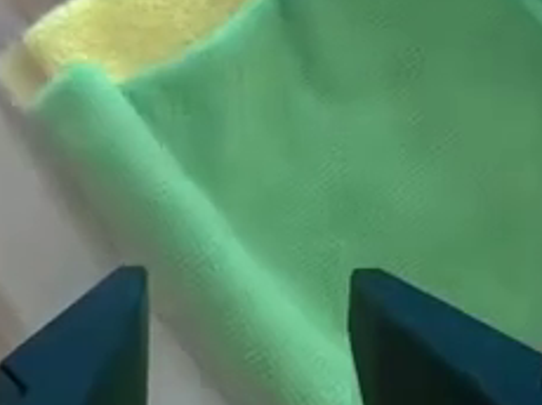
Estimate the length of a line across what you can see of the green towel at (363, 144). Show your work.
Real size: about 14.8 cm
Endpoints: (243, 9), (539, 342)
Size in pixels = sqrt((539 - 243)^2 + (342 - 9)^2) = 446 px
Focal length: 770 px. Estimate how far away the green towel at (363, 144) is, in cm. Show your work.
Depth = focal length * real size / size in pixels = 770 * 14.8 / 446 = 25.6 cm
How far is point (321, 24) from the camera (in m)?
0.258
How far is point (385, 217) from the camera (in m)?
0.254
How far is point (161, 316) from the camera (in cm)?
28.7
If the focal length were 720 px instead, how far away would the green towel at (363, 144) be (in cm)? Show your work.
Depth = focal length * real size / size in pixels = 720 * 14.8 / 446 = 23.9 cm
